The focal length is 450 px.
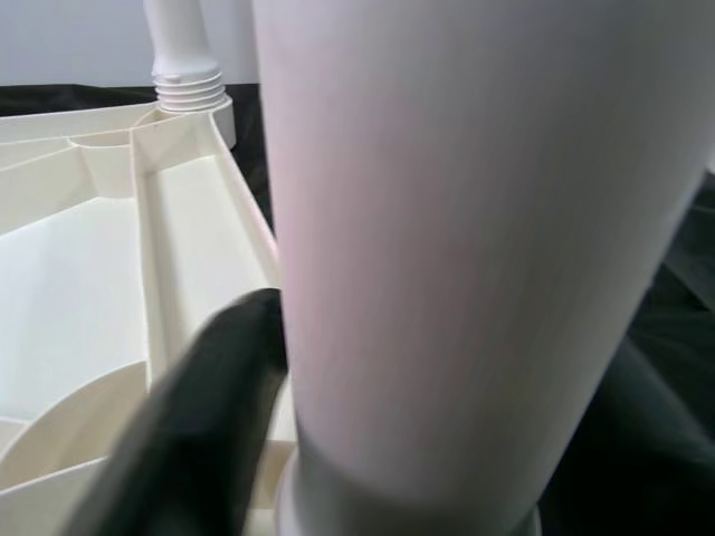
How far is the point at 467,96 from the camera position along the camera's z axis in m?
0.038

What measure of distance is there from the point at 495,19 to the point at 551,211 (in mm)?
17

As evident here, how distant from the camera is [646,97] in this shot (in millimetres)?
38

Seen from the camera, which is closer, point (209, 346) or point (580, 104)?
point (580, 104)

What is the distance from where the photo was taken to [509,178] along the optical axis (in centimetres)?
4.0

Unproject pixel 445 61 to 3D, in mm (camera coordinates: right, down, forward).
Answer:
(7, -16, 37)

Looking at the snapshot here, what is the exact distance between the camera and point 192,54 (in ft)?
1.372

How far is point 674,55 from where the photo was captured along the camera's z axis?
0.120 feet

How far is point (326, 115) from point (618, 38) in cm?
2.4

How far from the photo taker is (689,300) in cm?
22.3

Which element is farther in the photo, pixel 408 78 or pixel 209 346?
pixel 209 346

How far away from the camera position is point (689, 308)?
0.218 m

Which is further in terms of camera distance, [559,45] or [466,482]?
[466,482]

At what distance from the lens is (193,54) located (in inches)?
16.48

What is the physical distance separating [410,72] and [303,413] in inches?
1.75

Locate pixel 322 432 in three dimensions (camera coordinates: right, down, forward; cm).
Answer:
(-0.4, 2.3, 6.0)
